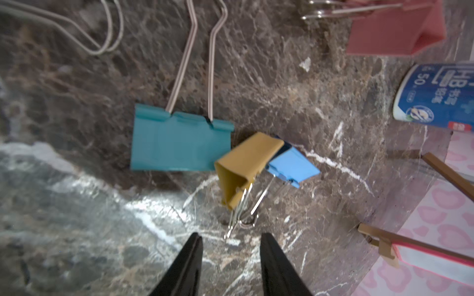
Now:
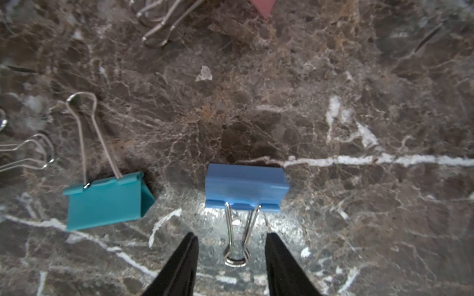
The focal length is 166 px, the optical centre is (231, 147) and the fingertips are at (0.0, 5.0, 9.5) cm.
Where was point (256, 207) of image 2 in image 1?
[287, 181]
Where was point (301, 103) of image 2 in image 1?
[331, 118]
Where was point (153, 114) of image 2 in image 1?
[260, 72]
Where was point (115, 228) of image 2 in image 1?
[152, 180]
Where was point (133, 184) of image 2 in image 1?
[224, 134]
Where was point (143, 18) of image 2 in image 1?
out of view
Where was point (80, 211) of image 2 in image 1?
[145, 143]
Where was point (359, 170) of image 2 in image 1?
[329, 169]
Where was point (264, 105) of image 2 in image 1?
[318, 109]
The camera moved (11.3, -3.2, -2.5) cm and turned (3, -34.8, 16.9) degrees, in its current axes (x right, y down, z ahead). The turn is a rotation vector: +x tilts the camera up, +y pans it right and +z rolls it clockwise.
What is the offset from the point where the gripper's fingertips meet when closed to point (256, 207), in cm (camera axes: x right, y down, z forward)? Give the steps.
Match in image 1: (287, 181)
Lens distortion: small
With the camera's turn undone = (287, 181) rotated by (-3, 34.8, -16.9) degrees = (473, 164)
Parallax in x = 473 - 256 = 217 px
Pixels from centre = 473 - 231 = 242 px
Depth = (focal length * move right - pixels from centre * move ahead) / parallax = (166 * 11.3 - 242 * (-2.5)) / 217 = (1875.8 - (-605)) / 217 = 2480.8 / 217 = 11.4 cm
Right of the camera ~ 1.7 cm
Down from the camera ~ 3.9 cm
Offset = (right, down, depth) - fingertips = (1.7, 3.9, 11.4) - (0.0, 5.0, 9.5) = (1.7, -1.1, 1.9) cm
Would closing now pinch that exact spot? no
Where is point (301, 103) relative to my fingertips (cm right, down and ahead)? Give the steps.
Match in image 1: (331, 118)
Lens distortion: small
With the camera's turn undone = (331, 118) rotated by (-3, 34.8, -16.9) degrees = (554, 24)
Parallax in x = 554 - 301 = 253 px
Pixels from centre = 554 - 231 = 323 px
Depth = (focal length * move right - pixels from centre * move ahead) / parallax = (166 * 11.3 - 323 * (-2.5)) / 253 = (1875.8 - (-807.5)) / 253 = 2683.3 / 253 = 10.6 cm
Right of the camera ~ 4.5 cm
Down from the camera ~ -2.6 cm
Offset = (right, down, depth) - fingertips = (4.5, -2.6, 10.6) - (0.0, 5.0, 9.5) = (4.5, -7.6, 1.1) cm
Would closing now pinch that exact spot? no
